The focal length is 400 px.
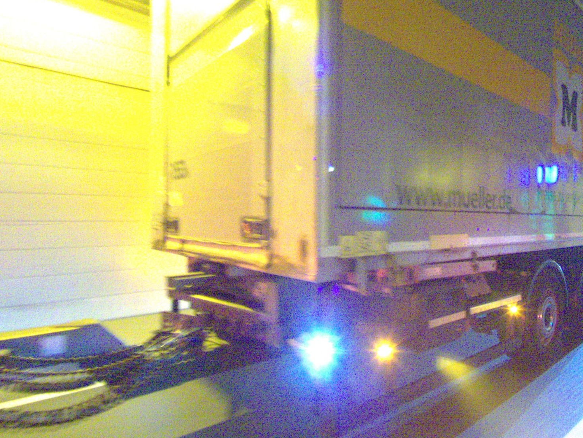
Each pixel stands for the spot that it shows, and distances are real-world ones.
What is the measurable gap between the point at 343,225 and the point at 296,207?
0.83ft

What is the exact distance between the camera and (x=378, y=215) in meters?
2.22

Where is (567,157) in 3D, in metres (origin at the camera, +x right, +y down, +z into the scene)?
(2.96, -0.63, 4.06)

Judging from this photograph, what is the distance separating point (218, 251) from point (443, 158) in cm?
167

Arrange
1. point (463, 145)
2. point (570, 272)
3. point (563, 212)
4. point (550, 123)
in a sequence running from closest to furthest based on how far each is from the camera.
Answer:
point (463, 145)
point (550, 123)
point (563, 212)
point (570, 272)

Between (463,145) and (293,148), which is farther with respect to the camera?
(463,145)

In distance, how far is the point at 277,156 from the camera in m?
2.21

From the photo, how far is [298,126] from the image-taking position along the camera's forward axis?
2042 millimetres

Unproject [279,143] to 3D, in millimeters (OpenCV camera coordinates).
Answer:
(-65, -399, 2187)

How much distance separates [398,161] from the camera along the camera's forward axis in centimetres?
240

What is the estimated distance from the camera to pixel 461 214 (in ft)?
9.20

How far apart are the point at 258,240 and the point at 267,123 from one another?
0.66 metres

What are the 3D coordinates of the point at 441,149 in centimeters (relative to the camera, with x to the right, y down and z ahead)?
(103, -46, 264)

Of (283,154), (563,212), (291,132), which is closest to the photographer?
(291,132)

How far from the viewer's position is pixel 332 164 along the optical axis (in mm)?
1990

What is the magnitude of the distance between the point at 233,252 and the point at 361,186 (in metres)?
1.00

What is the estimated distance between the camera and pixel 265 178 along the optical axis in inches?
89.6

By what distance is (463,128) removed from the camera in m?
2.82

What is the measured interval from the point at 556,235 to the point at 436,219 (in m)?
2.09

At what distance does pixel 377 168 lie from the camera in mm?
2147

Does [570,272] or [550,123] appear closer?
[550,123]

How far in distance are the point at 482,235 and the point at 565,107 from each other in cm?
257

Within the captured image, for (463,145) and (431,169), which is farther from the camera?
(463,145)
